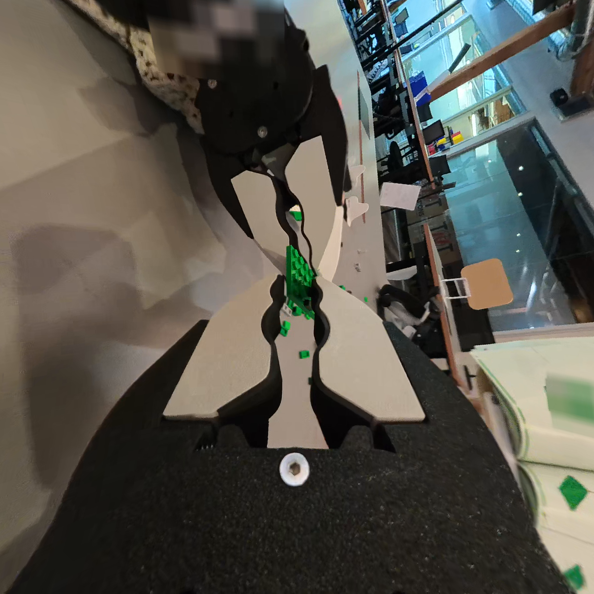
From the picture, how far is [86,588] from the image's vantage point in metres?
0.036

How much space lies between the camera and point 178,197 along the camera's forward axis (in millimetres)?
193

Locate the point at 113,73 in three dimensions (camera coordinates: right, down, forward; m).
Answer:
(-0.126, -0.154, 0.171)

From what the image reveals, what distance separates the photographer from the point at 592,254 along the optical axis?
10.272 feet

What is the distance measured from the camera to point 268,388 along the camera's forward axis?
7.0 centimetres

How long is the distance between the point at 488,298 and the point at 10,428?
2077mm

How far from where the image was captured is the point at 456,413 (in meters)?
0.064

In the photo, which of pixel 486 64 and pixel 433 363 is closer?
pixel 433 363

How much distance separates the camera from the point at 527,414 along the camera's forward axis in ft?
1.070

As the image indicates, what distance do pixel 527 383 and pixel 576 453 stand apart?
8.7 cm

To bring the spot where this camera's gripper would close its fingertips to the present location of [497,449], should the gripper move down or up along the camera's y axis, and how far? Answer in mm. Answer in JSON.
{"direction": "down", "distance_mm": 44}

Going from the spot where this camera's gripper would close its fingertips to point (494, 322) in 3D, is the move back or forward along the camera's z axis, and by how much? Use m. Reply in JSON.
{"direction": "forward", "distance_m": 3.310}

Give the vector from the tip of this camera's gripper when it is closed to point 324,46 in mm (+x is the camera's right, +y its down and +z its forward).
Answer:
(79, -716, 579)

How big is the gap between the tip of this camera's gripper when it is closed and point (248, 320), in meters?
0.056

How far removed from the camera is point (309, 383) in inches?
11.13

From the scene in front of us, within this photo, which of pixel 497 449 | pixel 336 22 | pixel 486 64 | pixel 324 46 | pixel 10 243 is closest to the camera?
pixel 497 449

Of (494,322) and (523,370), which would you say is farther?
(494,322)

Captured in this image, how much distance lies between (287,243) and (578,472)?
0.460 m

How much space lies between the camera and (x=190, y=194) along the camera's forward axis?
0.203 metres

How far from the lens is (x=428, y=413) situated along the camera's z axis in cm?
6.3

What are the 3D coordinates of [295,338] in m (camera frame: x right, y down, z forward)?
(-0.002, 0.047, 0.279)

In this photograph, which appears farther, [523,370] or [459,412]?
[523,370]

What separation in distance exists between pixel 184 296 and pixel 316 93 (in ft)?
0.498

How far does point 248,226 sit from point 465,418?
151 mm

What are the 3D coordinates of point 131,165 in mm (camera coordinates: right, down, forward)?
(-112, -89, 169)

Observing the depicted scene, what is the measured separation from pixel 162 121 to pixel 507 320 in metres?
4.365

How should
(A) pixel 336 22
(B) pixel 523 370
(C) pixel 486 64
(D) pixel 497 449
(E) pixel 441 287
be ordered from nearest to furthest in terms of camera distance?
1. (D) pixel 497 449
2. (B) pixel 523 370
3. (A) pixel 336 22
4. (E) pixel 441 287
5. (C) pixel 486 64
